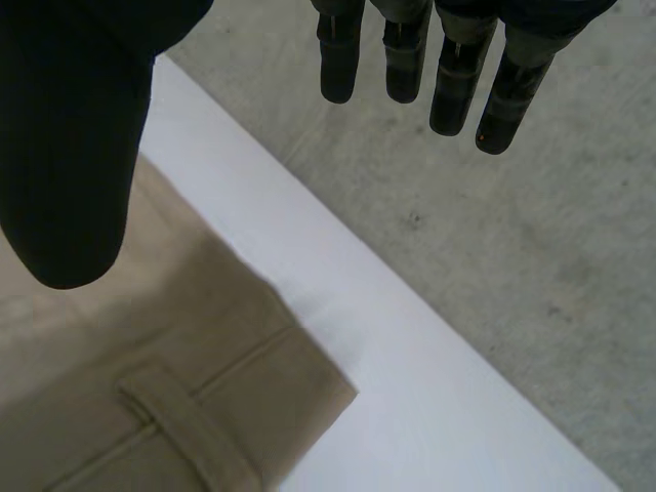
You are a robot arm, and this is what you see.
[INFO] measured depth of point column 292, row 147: 62 centimeters.
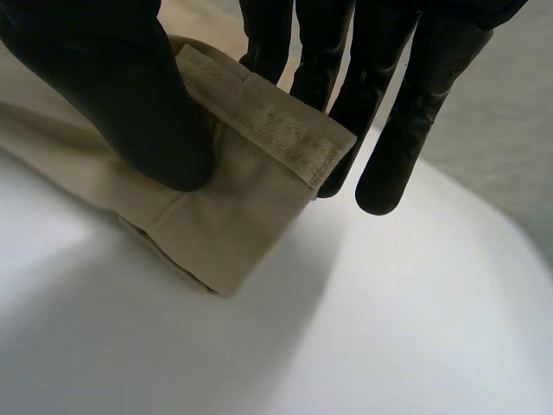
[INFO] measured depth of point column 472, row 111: 53 centimeters.
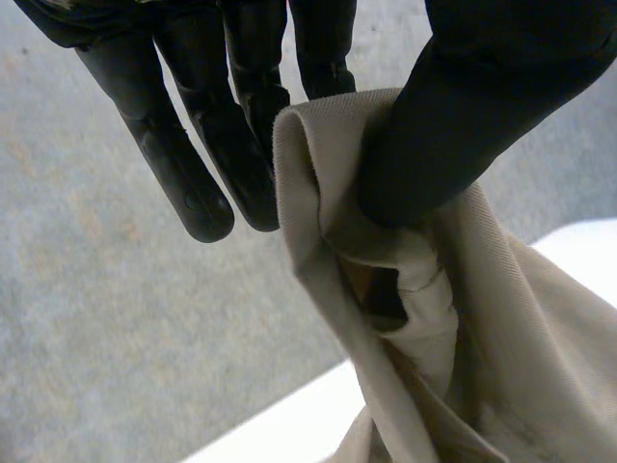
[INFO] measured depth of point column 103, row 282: 64 centimeters.
